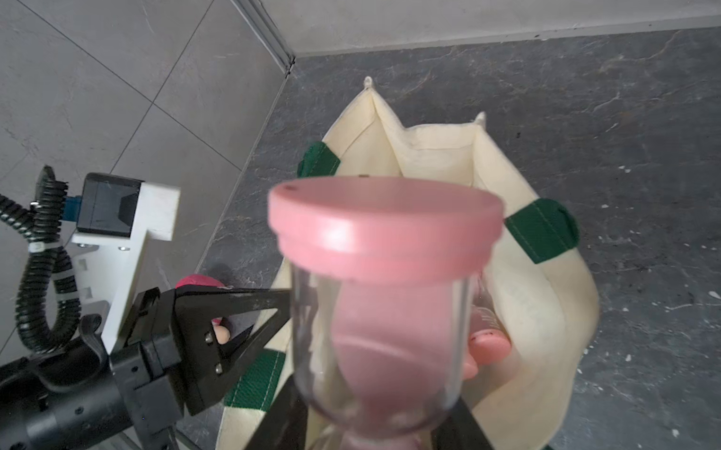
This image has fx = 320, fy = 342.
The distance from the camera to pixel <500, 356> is 29.0 cm.
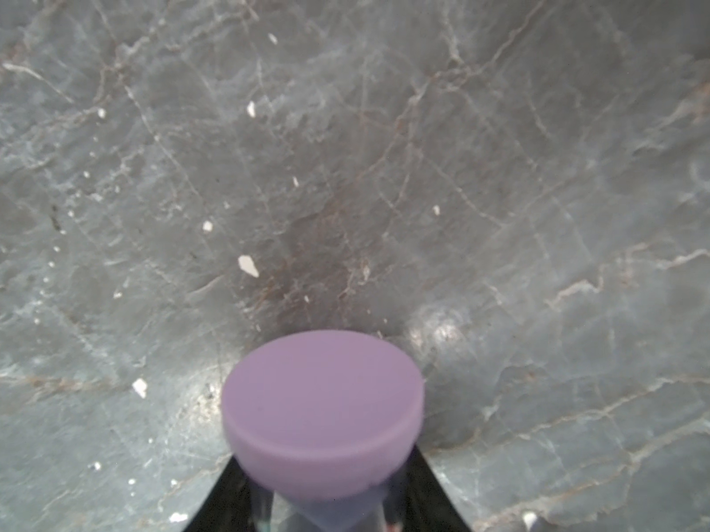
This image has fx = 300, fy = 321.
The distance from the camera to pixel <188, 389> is 8.9 cm.
